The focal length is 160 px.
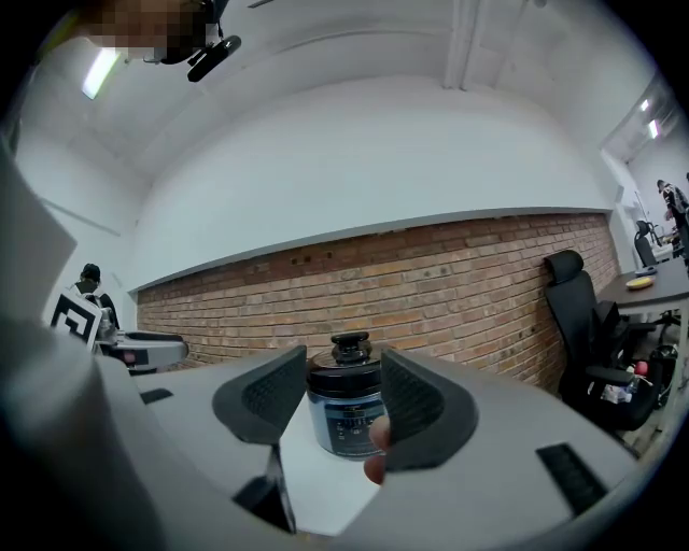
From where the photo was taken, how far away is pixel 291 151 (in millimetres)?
843

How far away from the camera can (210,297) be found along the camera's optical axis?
0.89 m

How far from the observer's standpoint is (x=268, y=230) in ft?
2.41

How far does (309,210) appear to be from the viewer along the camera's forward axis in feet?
2.35

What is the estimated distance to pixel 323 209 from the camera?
70.5cm

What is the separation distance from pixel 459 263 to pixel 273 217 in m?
0.92

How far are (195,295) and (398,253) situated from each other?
53.45 inches

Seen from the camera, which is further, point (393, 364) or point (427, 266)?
point (427, 266)

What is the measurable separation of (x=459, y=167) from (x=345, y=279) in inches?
32.25

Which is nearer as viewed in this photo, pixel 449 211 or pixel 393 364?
pixel 393 364

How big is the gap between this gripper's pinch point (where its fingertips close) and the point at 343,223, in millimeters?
622

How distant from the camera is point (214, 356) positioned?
796mm

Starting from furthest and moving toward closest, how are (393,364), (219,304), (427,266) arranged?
(219,304)
(427,266)
(393,364)

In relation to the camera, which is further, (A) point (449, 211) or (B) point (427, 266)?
(B) point (427, 266)

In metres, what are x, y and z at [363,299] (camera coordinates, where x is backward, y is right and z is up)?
(-0.730, 0.090, -0.134)

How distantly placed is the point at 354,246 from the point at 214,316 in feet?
3.16

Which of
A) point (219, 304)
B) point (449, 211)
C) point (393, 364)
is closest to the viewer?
point (393, 364)

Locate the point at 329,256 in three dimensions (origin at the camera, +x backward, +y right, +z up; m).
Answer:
(-0.805, -0.067, 0.067)

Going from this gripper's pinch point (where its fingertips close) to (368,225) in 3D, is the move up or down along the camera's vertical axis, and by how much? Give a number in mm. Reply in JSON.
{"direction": "up", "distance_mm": 239}

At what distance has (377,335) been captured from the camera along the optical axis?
0.68 m

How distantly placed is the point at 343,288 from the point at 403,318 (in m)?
0.30

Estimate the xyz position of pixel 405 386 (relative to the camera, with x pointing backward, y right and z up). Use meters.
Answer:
(-0.066, 0.030, -0.056)

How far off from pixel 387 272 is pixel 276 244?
20.88 inches

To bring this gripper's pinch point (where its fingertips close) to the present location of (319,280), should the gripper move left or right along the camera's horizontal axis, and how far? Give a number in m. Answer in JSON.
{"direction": "left", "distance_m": 0.111}

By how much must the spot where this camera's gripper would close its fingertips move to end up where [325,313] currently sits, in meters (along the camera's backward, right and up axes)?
(-0.638, -0.076, -0.151)

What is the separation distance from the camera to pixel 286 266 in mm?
836

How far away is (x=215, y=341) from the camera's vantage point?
817 millimetres
